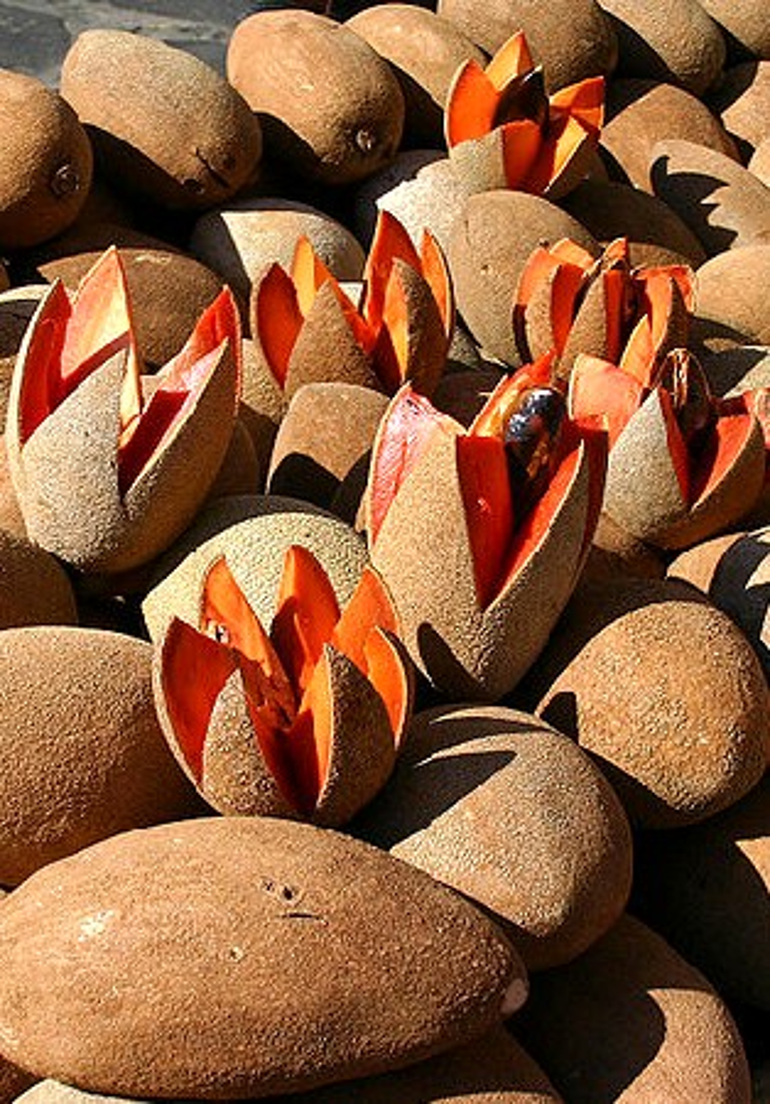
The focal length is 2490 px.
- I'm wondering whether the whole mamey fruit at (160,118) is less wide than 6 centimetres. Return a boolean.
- false
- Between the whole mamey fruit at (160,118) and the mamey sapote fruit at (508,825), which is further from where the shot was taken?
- the whole mamey fruit
